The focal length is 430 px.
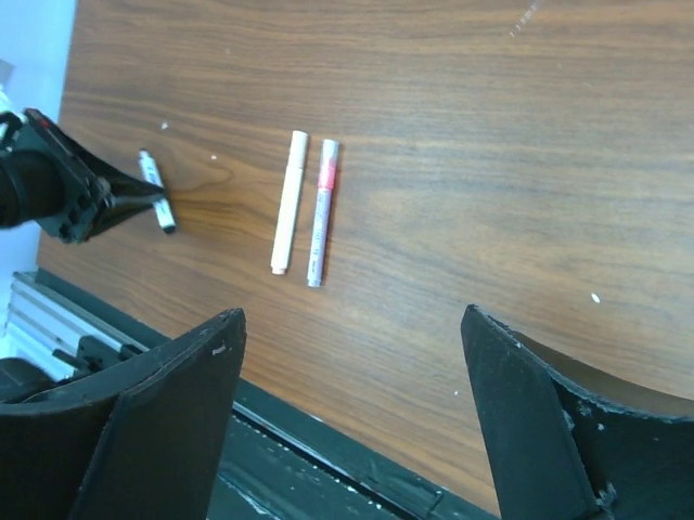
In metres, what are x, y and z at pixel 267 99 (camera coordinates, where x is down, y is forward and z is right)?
(-0.153, 0.386, -0.080)

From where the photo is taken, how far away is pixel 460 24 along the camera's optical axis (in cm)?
30.0

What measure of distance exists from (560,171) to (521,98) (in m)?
0.057

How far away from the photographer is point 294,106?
37.1 cm

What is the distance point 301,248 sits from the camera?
366 mm

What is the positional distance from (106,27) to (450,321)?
53.7 cm

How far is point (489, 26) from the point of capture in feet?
0.954

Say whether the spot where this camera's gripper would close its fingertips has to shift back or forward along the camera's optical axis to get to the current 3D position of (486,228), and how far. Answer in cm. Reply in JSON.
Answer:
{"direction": "forward", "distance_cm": 14.2}

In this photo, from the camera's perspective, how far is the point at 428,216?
0.311 metres

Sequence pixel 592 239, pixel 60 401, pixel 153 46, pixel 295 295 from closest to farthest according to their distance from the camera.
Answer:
pixel 60 401
pixel 592 239
pixel 295 295
pixel 153 46

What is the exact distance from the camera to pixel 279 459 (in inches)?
14.76

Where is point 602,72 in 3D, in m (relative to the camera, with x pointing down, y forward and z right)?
(-0.119, 0.258, 0.151)

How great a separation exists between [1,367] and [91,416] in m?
0.415

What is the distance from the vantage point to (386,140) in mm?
328

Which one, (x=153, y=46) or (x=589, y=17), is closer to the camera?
(x=589, y=17)

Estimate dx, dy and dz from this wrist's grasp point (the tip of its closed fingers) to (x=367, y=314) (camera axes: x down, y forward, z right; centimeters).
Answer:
(2.0, 18.6, 1.0)

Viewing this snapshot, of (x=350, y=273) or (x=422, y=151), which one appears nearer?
(x=422, y=151)

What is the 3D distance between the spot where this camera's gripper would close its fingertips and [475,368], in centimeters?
4.4

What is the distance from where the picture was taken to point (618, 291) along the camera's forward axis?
0.253 meters

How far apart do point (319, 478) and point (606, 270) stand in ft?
0.888

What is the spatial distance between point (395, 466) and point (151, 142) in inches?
16.21

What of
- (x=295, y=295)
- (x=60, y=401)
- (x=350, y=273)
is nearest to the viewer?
(x=60, y=401)

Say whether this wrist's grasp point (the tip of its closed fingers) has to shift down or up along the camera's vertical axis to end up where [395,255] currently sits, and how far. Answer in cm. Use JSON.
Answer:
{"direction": "up", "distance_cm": 2.7}

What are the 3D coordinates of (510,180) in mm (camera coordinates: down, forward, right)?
(-58, 284, 103)

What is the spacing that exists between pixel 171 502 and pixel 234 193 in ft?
1.127

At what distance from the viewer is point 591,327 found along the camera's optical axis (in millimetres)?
260
